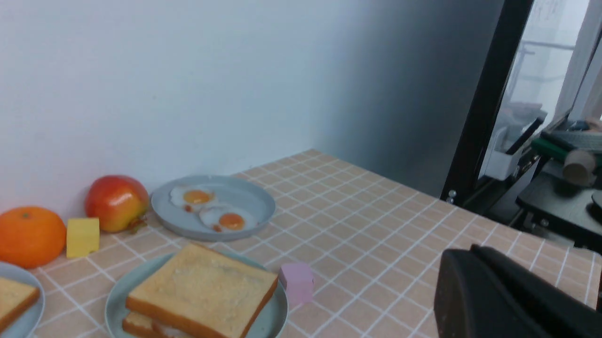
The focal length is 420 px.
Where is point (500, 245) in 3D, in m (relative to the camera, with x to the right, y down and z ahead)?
(0.352, 0.129, 0.767)

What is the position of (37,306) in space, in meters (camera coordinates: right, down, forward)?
(-0.272, 0.135, 0.435)

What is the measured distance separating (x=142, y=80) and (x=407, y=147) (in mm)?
1151

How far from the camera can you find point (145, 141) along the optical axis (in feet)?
2.101

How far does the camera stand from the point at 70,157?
556 millimetres

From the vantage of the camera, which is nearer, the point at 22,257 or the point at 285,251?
the point at 22,257

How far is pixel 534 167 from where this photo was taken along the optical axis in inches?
53.49

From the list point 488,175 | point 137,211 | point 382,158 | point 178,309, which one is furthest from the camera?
point 382,158

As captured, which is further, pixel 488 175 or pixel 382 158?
pixel 382 158

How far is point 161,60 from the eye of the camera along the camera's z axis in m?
0.609

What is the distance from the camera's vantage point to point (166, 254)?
552mm

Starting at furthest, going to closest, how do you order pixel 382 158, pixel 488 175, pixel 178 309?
pixel 382 158, pixel 488 175, pixel 178 309

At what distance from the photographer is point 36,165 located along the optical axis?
52.4cm

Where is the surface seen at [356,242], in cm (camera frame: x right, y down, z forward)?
(8.7, 11.4, 70.2)

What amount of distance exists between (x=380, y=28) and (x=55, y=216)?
2.802ft

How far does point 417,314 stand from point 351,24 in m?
0.670

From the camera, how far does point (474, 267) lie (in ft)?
0.337

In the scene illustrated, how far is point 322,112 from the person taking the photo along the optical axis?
101.4cm

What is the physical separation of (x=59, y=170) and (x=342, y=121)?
0.705 meters

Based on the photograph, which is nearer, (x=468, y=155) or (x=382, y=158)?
(x=468, y=155)

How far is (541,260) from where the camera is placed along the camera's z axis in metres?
0.738

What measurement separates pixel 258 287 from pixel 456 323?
15.98 inches

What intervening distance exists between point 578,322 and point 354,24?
3.191ft
